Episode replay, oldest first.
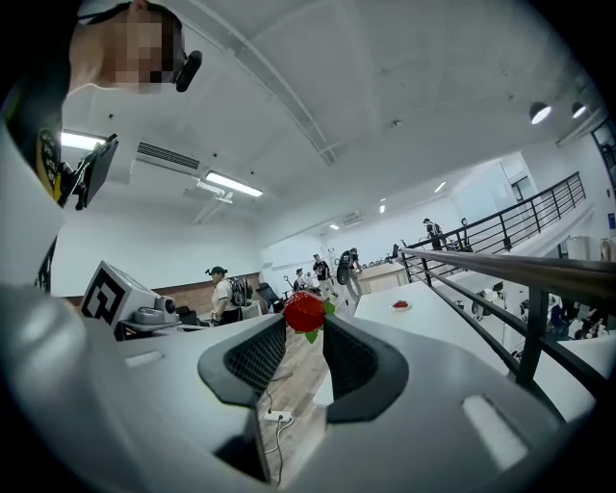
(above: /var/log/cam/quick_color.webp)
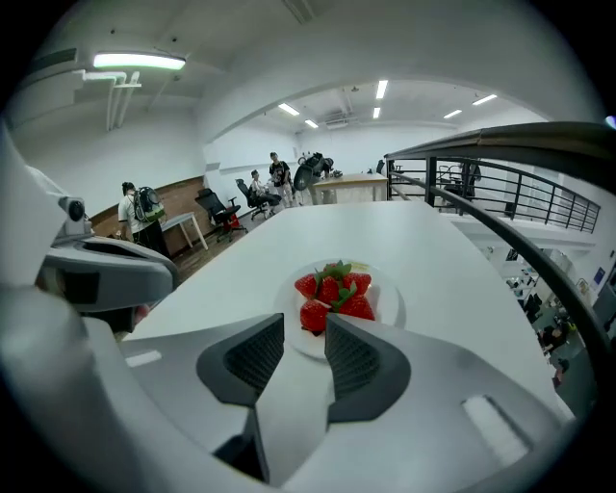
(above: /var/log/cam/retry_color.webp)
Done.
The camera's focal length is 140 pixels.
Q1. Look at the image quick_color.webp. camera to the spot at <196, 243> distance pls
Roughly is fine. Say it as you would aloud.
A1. Two hundred seventy-seven centimetres.

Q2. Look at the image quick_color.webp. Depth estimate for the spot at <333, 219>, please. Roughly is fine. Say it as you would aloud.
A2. Three hundred thirty-seven centimetres.

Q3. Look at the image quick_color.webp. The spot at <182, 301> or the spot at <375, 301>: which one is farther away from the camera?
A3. The spot at <182, 301>.

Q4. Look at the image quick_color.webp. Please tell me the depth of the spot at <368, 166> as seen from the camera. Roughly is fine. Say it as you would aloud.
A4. Two hundred eighty-eight centimetres.

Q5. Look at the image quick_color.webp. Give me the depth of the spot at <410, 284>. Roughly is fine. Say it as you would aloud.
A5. One hundred fourteen centimetres.

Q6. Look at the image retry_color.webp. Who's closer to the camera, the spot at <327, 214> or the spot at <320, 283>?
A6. The spot at <320, 283>.

